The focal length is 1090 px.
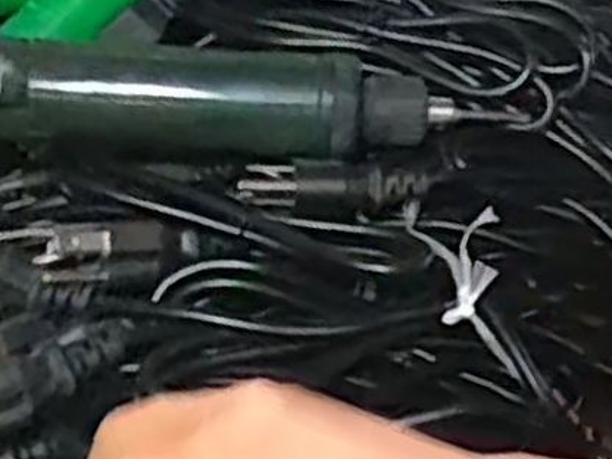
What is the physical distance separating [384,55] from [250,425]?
0.658 ft

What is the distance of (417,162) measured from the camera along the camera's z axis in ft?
1.416

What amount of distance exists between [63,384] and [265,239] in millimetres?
86

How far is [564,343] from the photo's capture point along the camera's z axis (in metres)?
0.417

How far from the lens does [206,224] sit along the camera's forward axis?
40.9 centimetres

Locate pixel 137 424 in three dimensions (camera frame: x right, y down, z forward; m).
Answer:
(-0.045, 0.053, 0.313)

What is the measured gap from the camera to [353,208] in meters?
0.408

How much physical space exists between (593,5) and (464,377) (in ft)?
0.538

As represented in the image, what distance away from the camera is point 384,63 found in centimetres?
45.0

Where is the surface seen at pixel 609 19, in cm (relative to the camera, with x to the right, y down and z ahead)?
(12.8, -8.8, 44.3)

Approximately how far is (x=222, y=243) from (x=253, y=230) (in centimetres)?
1.3

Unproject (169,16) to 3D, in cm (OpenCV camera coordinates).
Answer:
(-5.6, -8.9, 46.2)

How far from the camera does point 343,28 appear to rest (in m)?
0.452

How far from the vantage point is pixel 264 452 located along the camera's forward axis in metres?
0.294

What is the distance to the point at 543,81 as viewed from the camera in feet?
1.428

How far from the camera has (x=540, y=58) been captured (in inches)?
17.23
